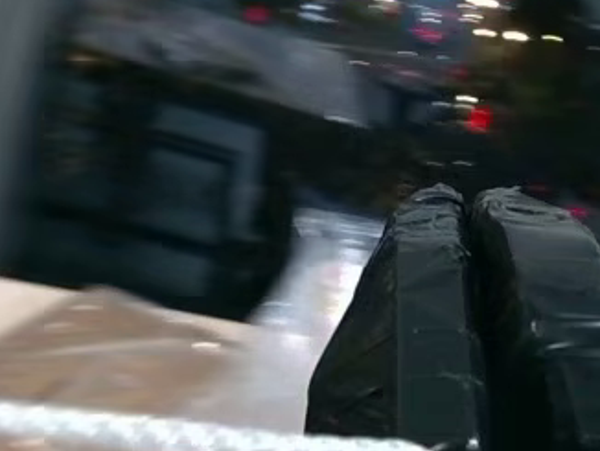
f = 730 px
Which of these is closer to the viewer: the point at (x=394, y=231) or the point at (x=54, y=138)?
the point at (x=394, y=231)

Say how far the point at (x=464, y=334) is from the point at (x=10, y=161).
approximately 86.7 centimeters

Of the point at (x=173, y=50) and the point at (x=464, y=334), which is a longer way from the camera?
the point at (x=173, y=50)

Depth to the point at (x=10, y=161), please.
approximately 85.7 centimeters

how far apart the point at (x=394, y=231) and the point at (x=57, y=214)
approximately 92.2 centimeters

